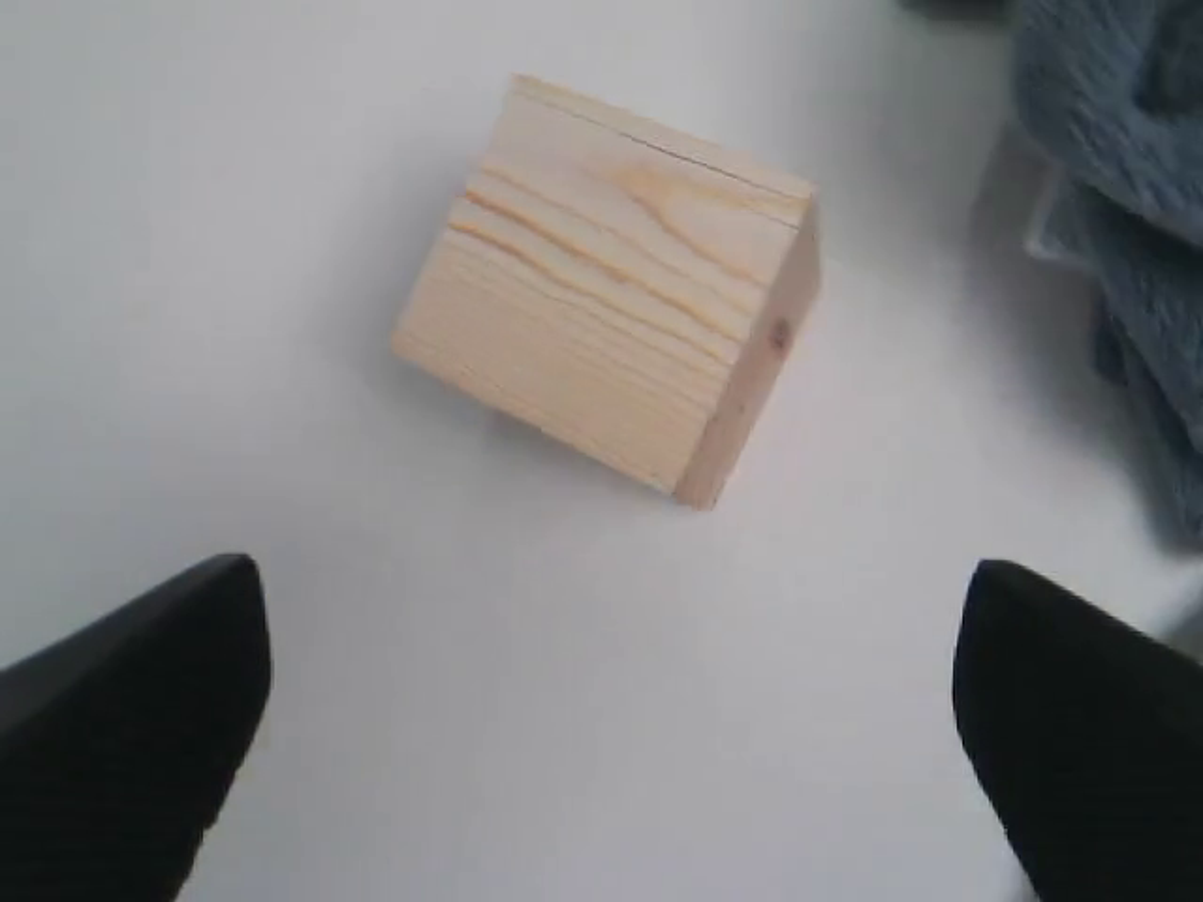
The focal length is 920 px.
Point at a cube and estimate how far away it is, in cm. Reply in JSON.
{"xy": [613, 284], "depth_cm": 21.1}
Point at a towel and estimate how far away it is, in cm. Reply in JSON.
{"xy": [1130, 205], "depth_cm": 19.5}
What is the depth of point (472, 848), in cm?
28.1
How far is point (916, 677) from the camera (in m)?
0.26
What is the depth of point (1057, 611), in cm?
10.0
